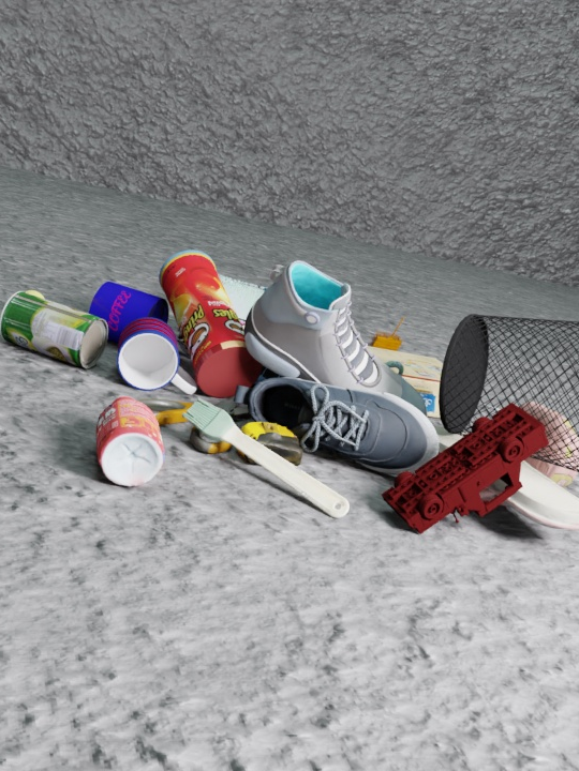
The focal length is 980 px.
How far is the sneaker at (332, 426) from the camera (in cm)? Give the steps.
Opposite edges: (249, 391), (438, 449)
Real size across the line of sight: about 22.4 cm
Size in pixels = sqrt((438 - 249)^2 + (449 - 391)^2) = 198 px
Distance = focal length * real size / size in pixels = 980 * 22.4 / 198 = 110.9 cm
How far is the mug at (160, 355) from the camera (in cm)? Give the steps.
Opposite edges: (120, 374), (188, 375)
Real size across the line of sight: about 8.6 cm
Size in pixels = sqrt((188 - 120)^2 + (375 - 374)^2) = 68 px
Distance = focal length * real size / size in pixels = 980 * 8.6 / 68 = 123.9 cm
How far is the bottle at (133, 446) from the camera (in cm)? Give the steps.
Opposite edges: (129, 396), (129, 487)
Real size across the line of sight: about 8.9 cm
Size in pixels = 487 - 396 = 91 px
Distance = focal length * real size / size in pixels = 980 * 8.9 / 91 = 95.8 cm
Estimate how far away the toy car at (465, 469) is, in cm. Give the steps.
Opposite edges: (403, 520), (542, 424)
Real size across the line of sight: about 17.3 cm
Size in pixels = sqrt((542 - 403)^2 + (520 - 424)^2) = 169 px
Distance = focal length * real size / size in pixels = 980 * 17.3 / 169 = 100.3 cm
